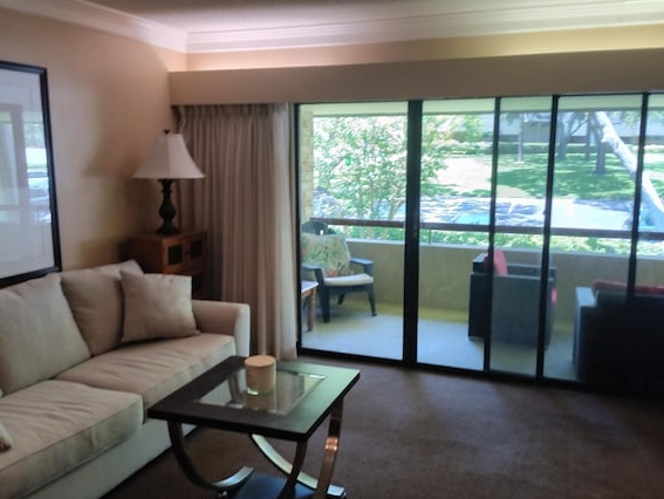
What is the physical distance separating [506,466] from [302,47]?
3102 millimetres

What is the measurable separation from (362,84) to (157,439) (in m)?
2.55

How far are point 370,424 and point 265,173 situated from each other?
196 cm

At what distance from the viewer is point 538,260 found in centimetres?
391

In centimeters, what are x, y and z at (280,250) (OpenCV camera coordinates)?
(-39, 0, 431)

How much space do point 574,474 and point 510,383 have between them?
1177mm

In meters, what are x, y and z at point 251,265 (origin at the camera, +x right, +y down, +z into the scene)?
(-0.62, 0.12, 4.41)

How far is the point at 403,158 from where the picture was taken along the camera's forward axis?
416 centimetres

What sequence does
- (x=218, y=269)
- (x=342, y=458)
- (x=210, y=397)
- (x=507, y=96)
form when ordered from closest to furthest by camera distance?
(x=210, y=397)
(x=342, y=458)
(x=507, y=96)
(x=218, y=269)

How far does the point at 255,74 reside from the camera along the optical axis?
13.5ft

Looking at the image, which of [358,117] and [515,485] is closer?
[515,485]

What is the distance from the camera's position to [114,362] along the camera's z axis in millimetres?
3103

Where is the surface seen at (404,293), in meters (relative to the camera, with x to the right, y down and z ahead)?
(0.55, 0.33, 4.31)

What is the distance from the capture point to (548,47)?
3.67 meters

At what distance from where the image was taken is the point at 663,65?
3.31m

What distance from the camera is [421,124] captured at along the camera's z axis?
13.3ft

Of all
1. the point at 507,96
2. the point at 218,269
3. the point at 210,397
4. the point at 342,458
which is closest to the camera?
the point at 210,397

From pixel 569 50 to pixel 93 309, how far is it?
3.30 m

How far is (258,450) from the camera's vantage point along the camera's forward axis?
313cm

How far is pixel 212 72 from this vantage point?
13.8 feet

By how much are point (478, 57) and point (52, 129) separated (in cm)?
265

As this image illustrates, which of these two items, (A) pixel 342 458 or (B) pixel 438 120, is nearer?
(A) pixel 342 458

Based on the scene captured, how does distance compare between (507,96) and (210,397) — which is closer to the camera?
(210,397)
